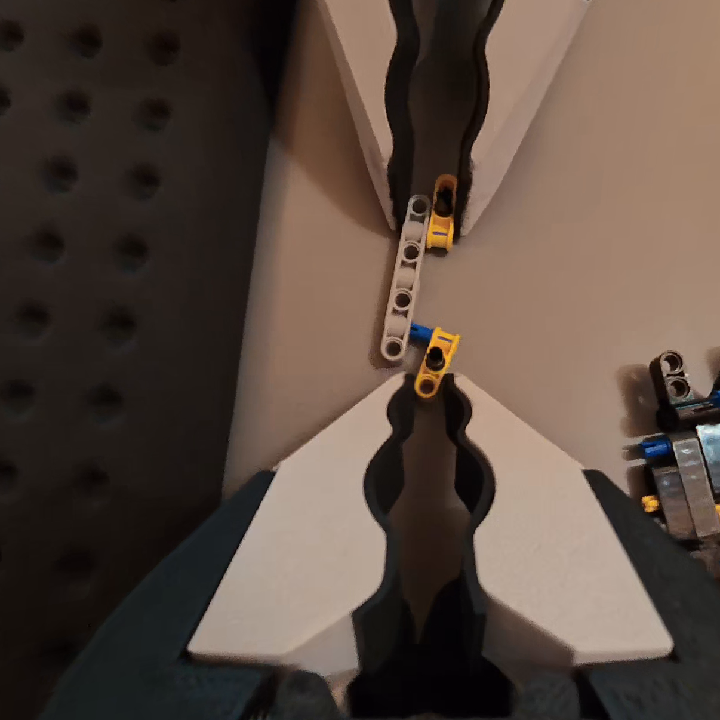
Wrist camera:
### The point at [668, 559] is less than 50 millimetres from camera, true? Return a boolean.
False

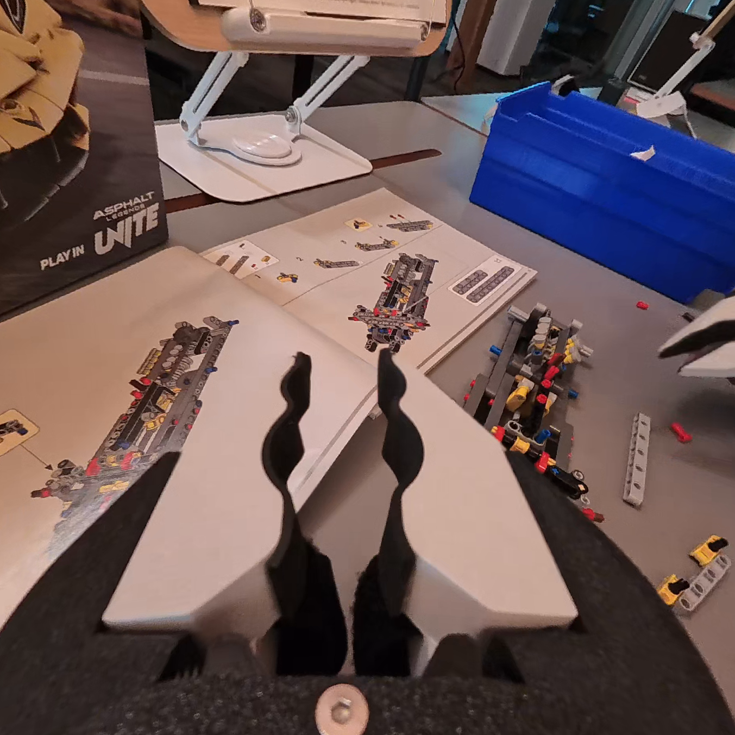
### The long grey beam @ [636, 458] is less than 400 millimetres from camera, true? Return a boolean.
True

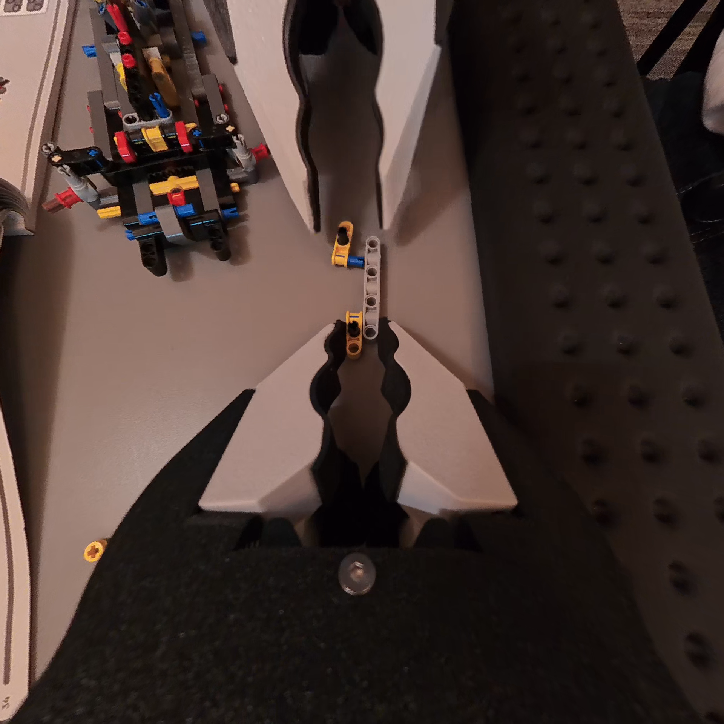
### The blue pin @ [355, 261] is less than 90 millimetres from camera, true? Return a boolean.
False

